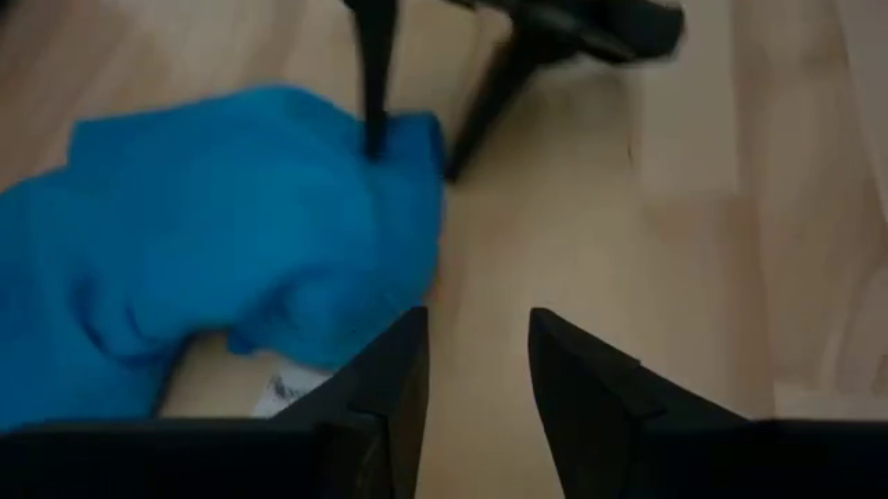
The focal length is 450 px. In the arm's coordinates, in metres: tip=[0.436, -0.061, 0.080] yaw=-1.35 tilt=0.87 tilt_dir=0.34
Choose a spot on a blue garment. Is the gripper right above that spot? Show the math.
Blue garment: pixel (217, 216)
Spot straight below the gripper: (502, 397)
Offset right in the image ≈ -0.113 m
Offset up in the image ≈ 0.067 m
Image right, in the arm's axes = (cos(yaw), sin(yaw)) = (cos(-1.35), sin(-1.35)) = (0.219, -0.976)
Image up, in the arm's axes = (-sin(yaw), cos(yaw)) = (0.976, 0.219)
Move = offset right * image right + offset up * image up = -0.113 * (0.219, -0.976) + 0.067 * (0.976, 0.219) = (0.041, 0.125) m
New position = tip + move = (0.436, -0.061) + (0.041, 0.125) = (0.477, 0.064) m
Distance to move = sqrt(0.041^2 + 0.125^2) = 0.132 m
Lined up (within 0.02 m)? 0.132 >= 0.02, so no
